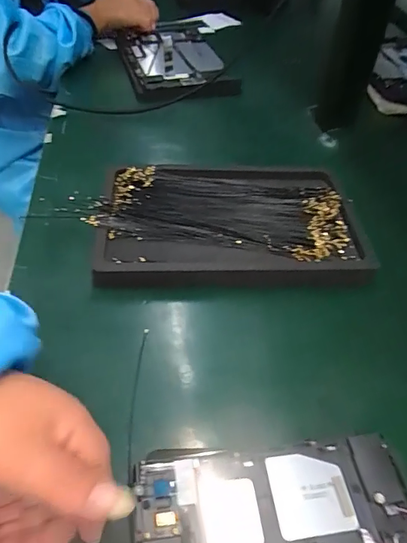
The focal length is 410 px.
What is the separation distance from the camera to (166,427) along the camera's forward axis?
0.276 m

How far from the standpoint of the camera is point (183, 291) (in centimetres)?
36.1

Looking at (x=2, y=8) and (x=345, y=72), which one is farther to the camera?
(x=2, y=8)

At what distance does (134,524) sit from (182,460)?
0.130ft

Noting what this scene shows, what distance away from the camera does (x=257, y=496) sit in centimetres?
22.6

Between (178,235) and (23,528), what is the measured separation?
247 millimetres

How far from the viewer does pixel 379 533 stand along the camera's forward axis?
0.214 meters

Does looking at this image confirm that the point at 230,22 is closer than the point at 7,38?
No

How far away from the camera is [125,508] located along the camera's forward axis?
18.4cm

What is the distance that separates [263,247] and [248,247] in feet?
0.047

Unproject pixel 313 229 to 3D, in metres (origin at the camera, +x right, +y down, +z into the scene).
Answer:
(0.105, -0.040, 0.389)

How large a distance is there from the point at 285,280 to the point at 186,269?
8.8 cm

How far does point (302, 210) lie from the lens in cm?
40.5

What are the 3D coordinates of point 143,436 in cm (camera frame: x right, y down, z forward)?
(-3.9, 10.9, 27.1)

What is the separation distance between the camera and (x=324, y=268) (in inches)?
13.96

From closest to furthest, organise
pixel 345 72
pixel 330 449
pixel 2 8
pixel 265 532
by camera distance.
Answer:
pixel 265 532 < pixel 330 449 < pixel 345 72 < pixel 2 8

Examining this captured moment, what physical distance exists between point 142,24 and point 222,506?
736 mm

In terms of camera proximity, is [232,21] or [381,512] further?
[232,21]

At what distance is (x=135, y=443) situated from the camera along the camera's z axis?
0.268 meters

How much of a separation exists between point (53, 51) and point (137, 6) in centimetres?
22.1

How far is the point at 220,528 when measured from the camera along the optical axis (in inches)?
8.44

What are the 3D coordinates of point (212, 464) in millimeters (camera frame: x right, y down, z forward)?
(5, 111, 236)

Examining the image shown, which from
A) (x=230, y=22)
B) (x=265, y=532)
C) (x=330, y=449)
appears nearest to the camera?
(x=265, y=532)
